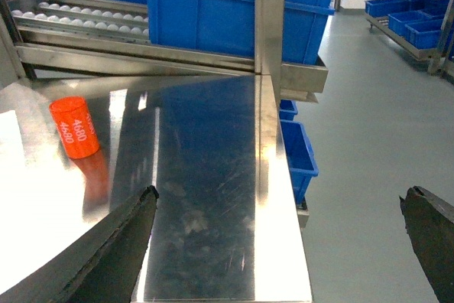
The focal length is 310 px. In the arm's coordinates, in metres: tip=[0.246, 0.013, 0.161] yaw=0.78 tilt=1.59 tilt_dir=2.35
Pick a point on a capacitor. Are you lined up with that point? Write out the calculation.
Capacitor: pixel (74, 127)
Spot straight below the gripper: below the image
Error right in the image ≈ -0.262 m
Error up in the image ≈ 0.297 m
Image right, in the arm's axes = (cos(yaw), sin(yaw)) = (cos(0.78), sin(0.78)) = (0.711, 0.703)
Image up, in the arm's axes = (-sin(yaw), cos(yaw)) = (-0.703, 0.711)
Move = error right × image right + error up × image up = -0.262 × (0.711, 0.703) + 0.297 × (-0.703, 0.711) = (-0.395, 0.027) m
New position = tip + move = (0.246, 0.013) + (-0.395, 0.027) = (-0.149, 0.040) m
Length of the move = √((-0.395)² + 0.027²) = 0.396 m
Lined up (within 0.02 m)? 0.396 ≥ 0.02, so no
